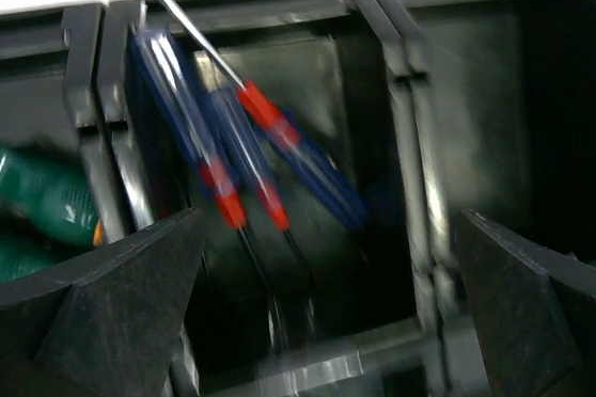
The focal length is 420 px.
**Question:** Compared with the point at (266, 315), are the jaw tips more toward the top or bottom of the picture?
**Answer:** The jaw tips are closer to the top edge than the point at (266, 315).

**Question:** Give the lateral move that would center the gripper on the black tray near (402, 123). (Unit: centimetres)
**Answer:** From here, 3.1 cm right.

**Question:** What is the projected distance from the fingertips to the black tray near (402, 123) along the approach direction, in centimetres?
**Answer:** About 4.9 cm, forward only.

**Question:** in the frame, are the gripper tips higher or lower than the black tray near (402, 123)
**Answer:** In the frame, the gripper tips appear lower than the black tray near (402, 123).

